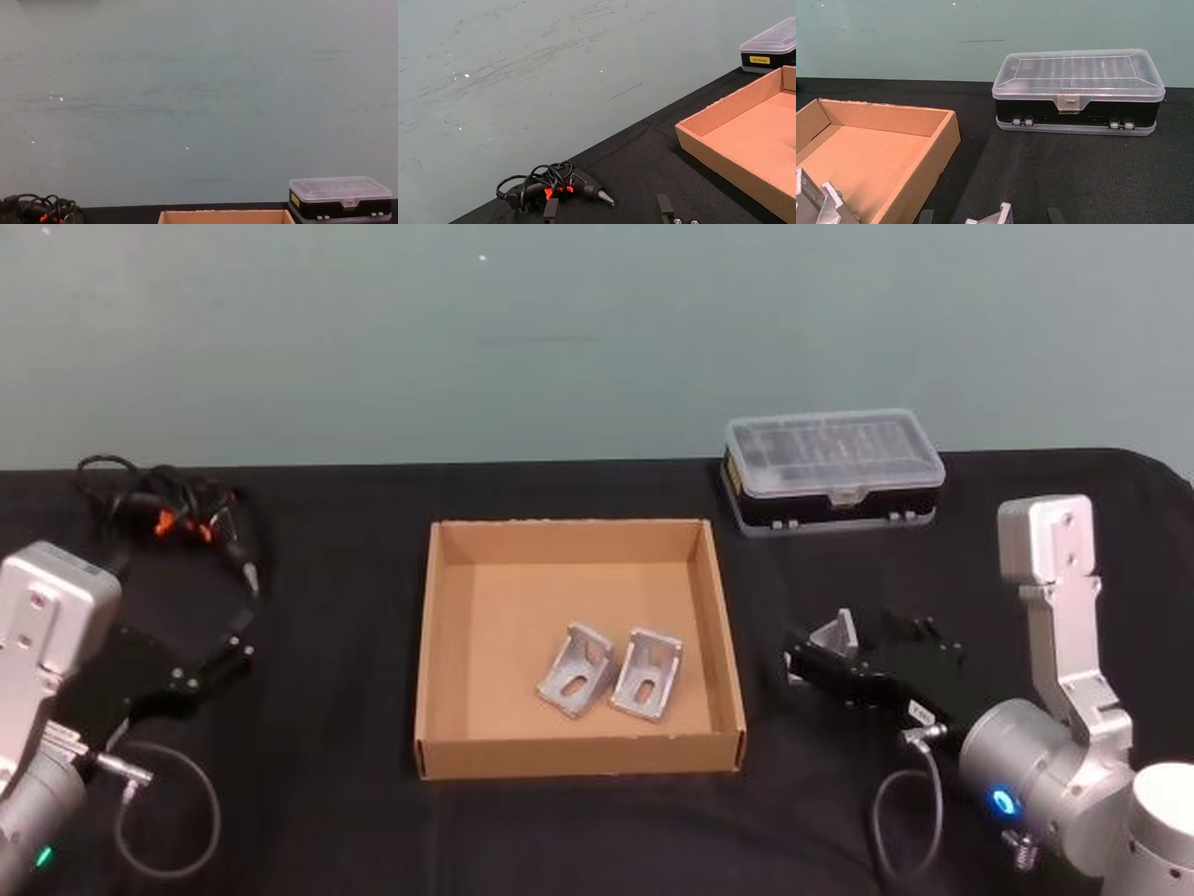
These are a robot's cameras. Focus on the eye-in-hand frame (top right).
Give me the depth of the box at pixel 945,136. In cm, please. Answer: 26.9 centimetres
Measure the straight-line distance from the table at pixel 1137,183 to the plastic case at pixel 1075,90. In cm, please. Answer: 9.7 centimetres
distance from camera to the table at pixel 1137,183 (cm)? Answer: 22.5 centimetres
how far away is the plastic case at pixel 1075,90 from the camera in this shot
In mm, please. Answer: 261 millimetres
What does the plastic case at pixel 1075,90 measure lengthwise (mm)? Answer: 154 millimetres
